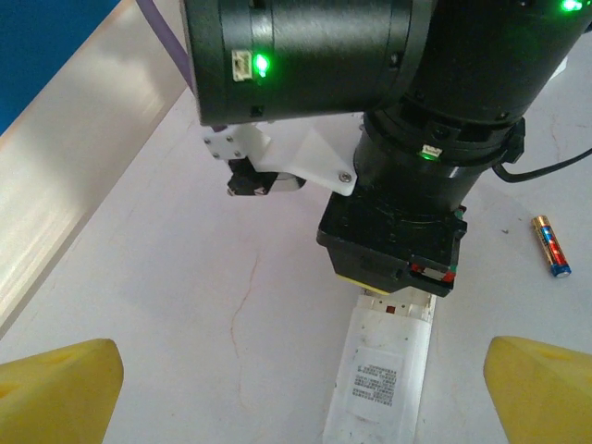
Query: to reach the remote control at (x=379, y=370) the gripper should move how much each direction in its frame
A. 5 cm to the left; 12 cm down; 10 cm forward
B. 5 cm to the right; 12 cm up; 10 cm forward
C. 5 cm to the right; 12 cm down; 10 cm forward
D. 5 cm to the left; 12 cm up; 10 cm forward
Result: C. 5 cm to the right; 12 cm down; 10 cm forward
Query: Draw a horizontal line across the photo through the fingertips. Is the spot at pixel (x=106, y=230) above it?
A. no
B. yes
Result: B. yes
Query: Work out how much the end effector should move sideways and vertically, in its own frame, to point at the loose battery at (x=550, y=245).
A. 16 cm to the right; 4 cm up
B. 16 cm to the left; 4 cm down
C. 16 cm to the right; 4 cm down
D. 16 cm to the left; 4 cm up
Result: C. 16 cm to the right; 4 cm down
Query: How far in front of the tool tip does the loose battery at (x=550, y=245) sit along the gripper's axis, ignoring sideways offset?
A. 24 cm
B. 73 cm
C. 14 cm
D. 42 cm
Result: C. 14 cm
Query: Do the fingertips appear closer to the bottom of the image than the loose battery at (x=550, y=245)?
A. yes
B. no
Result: A. yes
